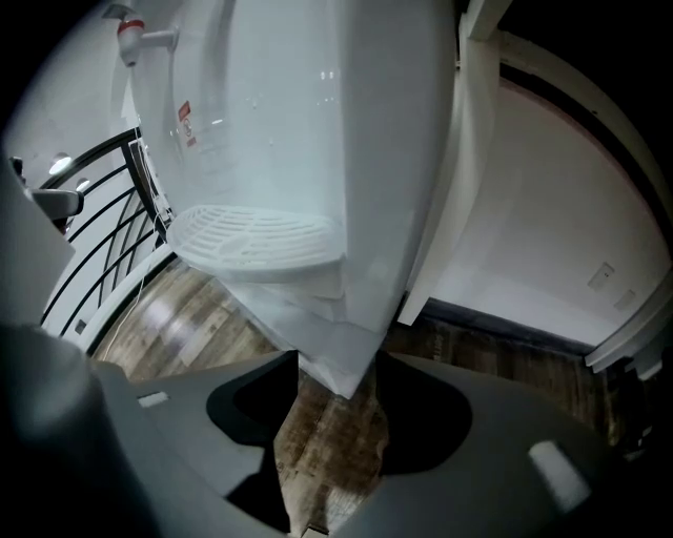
Who's farther from the camera here, the spot at 243,343 or the drip tray located at 251,232?
The spot at 243,343.
How far off is the spot at 318,391 from the spot at 216,340? A rough figure will do.
410mm.
Quick check: how far is the spot at 444,310 from the drip tray located at 251,232? A rough figure will do.
571mm.
Could you estimate how much farther the spot at 199,299 is from the camera than the spot at 444,310? A rough figure will do.
146mm.
What's the depth of the spot at 219,252 in this frame? A rough figure will do.
78mm.
Report the depth value at the spot at 385,245. A rough figure will do.
52mm.
Quick one: the spot at 318,391 nearer the lens than the spot at 216,340? Return a boolean.
True
What distance separates the spot at 243,343 from the spot at 385,245? A rough figure will do.
592mm.
